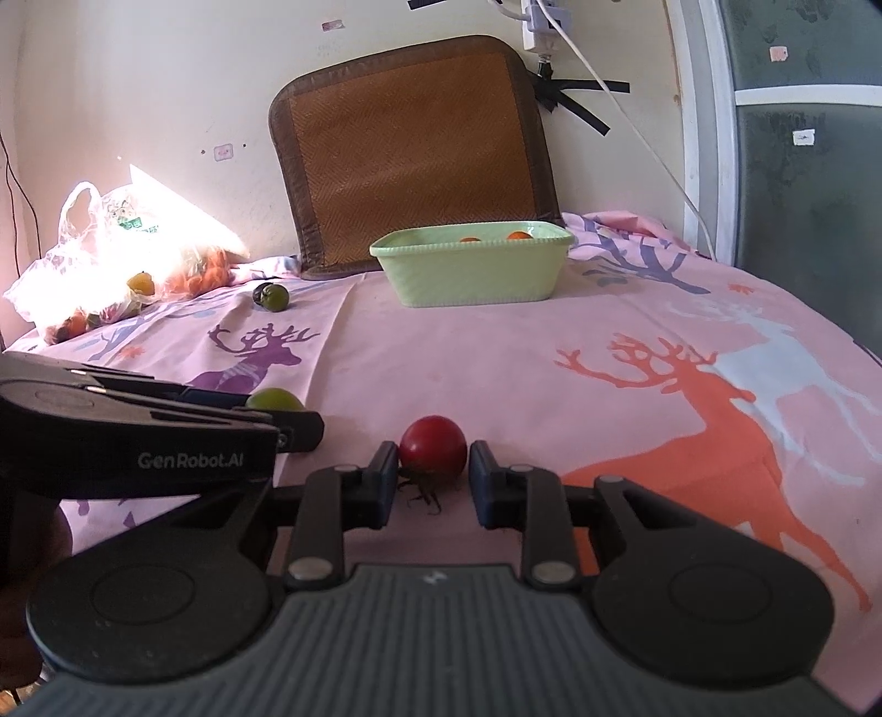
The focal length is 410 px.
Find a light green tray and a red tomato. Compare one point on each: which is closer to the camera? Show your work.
Light green tray: at (430, 267), depth ≈ 31.9 cm
Red tomato: at (433, 444), depth ≈ 13.7 cm
Depths: 13.7 < 31.9
Closer to the camera: red tomato
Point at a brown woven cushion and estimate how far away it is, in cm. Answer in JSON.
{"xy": [420, 135], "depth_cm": 52.5}
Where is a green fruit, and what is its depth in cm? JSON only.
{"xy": [274, 297], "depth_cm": 37.6}
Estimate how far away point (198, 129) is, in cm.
51.6
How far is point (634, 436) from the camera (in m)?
0.169
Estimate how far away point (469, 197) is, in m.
0.558
